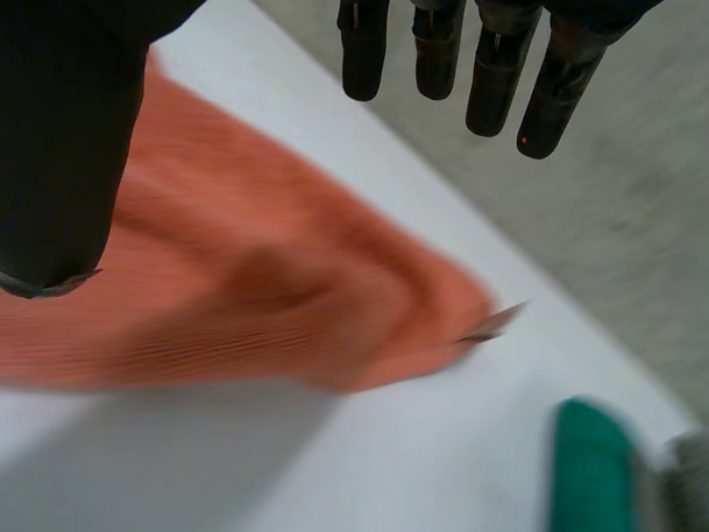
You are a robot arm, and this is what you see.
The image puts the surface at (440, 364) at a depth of 12.9 in.
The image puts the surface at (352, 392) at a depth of 10.4 in.
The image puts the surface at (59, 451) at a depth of 6.5 in.
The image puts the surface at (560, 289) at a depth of 23.7 in.
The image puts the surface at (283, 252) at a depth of 11.8 in.
